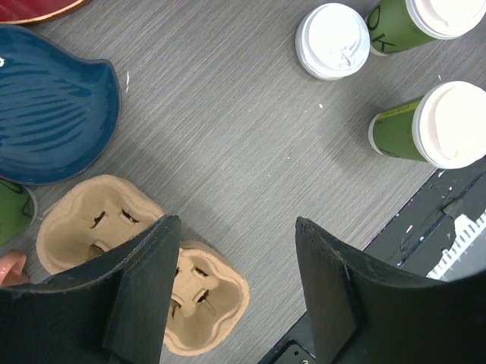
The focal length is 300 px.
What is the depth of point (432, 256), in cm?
44.1
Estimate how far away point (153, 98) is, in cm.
35.0
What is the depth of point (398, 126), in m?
0.337
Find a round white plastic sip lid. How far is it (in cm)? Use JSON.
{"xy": [332, 36], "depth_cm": 35.3}
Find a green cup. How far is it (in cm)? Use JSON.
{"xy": [17, 200], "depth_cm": 29.1}
